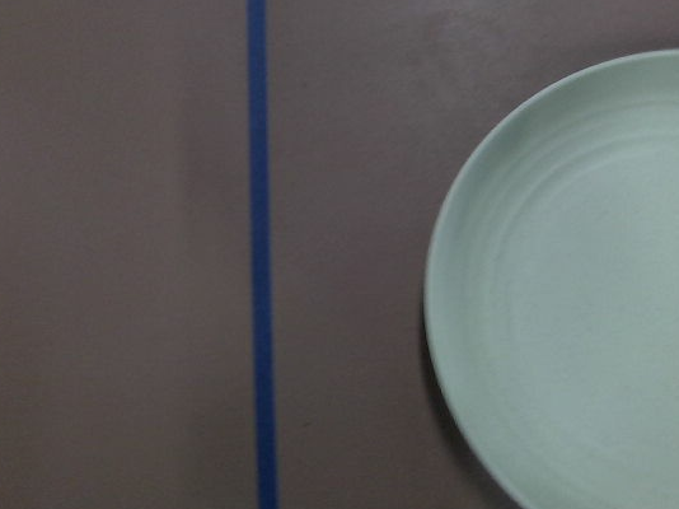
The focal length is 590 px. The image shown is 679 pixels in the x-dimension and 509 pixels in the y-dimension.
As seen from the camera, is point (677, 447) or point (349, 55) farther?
point (349, 55)

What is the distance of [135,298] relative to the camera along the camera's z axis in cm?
30.4

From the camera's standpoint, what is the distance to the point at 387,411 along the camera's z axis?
28.4cm

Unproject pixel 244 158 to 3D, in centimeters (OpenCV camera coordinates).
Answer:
(-4.8, -4.9, 30.0)

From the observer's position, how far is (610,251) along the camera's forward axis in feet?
0.878

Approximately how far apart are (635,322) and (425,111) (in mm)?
139

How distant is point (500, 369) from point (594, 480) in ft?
0.205

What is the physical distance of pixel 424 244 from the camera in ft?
0.937

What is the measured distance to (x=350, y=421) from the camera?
0.286 metres

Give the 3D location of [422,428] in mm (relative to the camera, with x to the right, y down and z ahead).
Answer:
(40, 83, 282)

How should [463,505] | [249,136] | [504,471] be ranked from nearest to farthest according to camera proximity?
[504,471]
[463,505]
[249,136]

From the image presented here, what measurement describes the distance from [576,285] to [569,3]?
137 mm

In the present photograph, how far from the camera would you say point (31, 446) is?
1.012 ft

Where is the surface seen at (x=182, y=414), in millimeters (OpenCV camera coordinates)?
(-79, 81, 298)

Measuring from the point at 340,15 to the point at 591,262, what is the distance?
0.173 meters

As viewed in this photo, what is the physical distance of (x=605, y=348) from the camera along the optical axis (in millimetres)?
265

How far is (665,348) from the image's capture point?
263 mm

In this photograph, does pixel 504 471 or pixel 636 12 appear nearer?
pixel 504 471

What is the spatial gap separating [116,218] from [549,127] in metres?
0.219

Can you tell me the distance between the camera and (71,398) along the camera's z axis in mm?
307

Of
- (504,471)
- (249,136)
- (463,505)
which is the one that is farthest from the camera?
(249,136)

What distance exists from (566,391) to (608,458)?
3.4 centimetres
